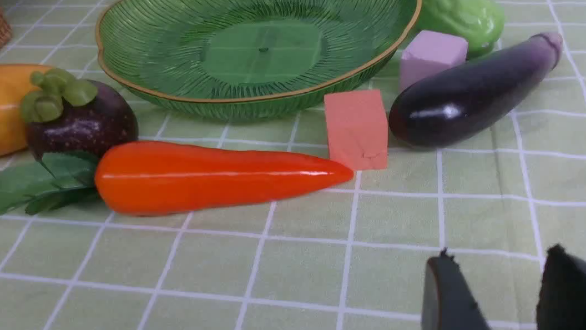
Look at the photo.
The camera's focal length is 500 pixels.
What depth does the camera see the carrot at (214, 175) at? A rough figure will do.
29 cm
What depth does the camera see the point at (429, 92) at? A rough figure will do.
30 cm
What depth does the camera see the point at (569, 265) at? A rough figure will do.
10 cm
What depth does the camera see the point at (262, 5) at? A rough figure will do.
48 cm
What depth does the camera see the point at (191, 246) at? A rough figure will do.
28 cm
